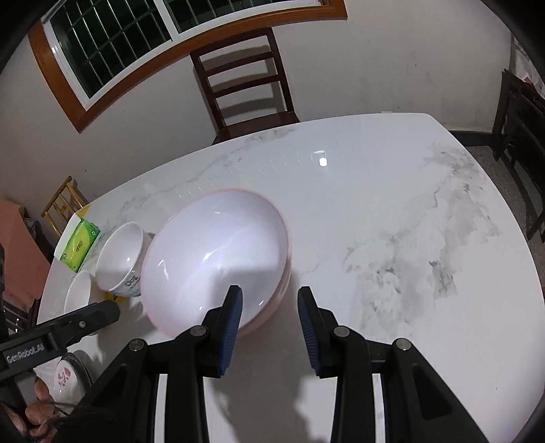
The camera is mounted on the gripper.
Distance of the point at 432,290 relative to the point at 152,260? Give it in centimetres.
I'd say 30 cm.

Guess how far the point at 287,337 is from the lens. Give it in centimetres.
Roughly 19 cm.

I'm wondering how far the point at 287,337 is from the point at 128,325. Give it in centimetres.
~24 cm

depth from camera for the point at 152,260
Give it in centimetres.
About 19 cm.

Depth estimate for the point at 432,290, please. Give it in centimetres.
Depth: 17 cm.

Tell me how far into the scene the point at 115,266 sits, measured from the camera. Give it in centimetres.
27 cm from the camera.

